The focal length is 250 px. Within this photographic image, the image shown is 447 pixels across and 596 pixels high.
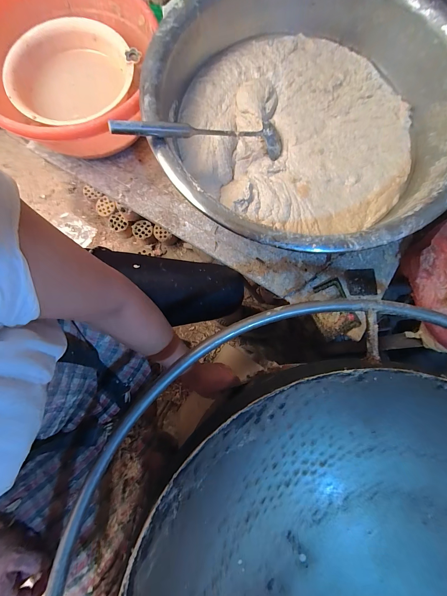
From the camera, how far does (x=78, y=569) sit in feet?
1.195

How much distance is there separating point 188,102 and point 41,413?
2.041ft

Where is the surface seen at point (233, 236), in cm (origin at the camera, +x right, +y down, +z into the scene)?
(2.3, -13.8, 57.7)

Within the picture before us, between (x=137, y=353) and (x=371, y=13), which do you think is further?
(x=371, y=13)

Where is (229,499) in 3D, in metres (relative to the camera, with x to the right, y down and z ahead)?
(0.007, 0.246, 0.295)

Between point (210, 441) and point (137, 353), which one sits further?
point (137, 353)

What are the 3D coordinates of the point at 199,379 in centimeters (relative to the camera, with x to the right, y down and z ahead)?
(-4.7, 16.0, 47.4)

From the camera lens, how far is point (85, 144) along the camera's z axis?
1.710 feet

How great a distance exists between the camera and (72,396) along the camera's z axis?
38.4cm

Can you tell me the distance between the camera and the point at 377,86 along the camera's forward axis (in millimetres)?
562

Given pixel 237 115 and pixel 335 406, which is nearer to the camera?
pixel 335 406

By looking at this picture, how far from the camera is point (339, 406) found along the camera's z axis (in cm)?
31.8

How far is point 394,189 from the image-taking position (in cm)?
51.3

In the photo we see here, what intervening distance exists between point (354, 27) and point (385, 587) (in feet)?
3.178

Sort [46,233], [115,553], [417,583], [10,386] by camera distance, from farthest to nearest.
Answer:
[115,553] > [417,583] > [46,233] > [10,386]

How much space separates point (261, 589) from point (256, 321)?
31.2 cm

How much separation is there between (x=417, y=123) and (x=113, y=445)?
825mm

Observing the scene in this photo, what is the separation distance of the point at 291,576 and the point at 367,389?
234 millimetres

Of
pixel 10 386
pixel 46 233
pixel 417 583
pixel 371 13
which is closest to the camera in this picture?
pixel 10 386

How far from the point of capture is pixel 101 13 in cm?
60.5

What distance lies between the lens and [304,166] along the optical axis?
53.2 centimetres

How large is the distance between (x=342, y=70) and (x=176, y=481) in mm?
839

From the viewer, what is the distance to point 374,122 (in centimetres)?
53.6
